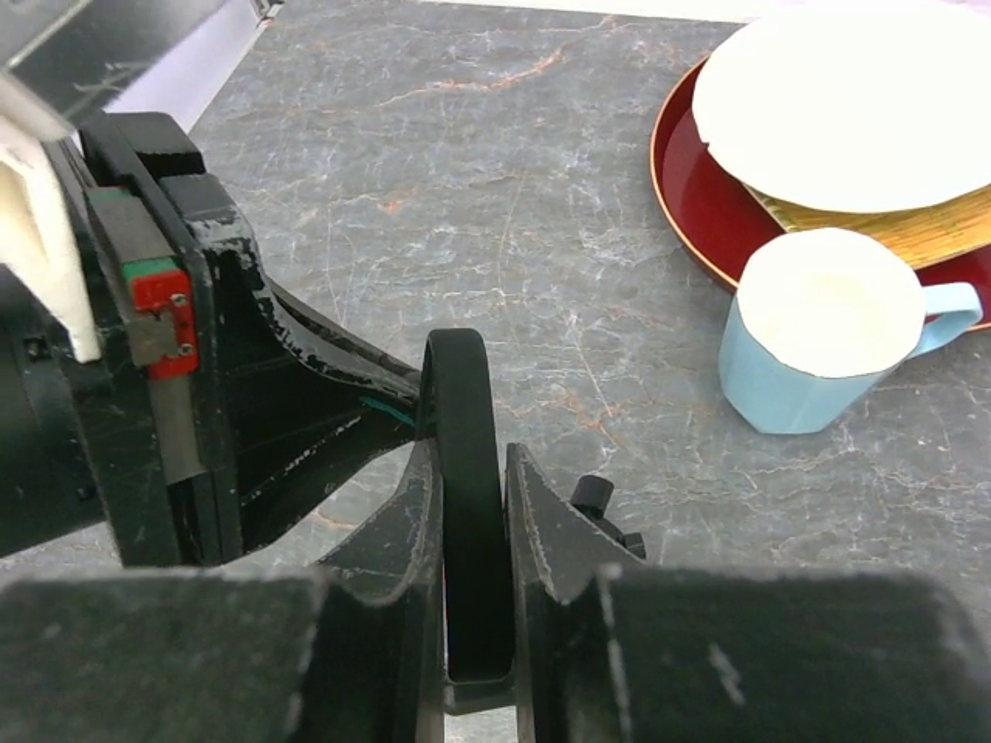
Teleop here, how wide is the mug so I can set the jaws in cm?
About 10.8 centimeters.
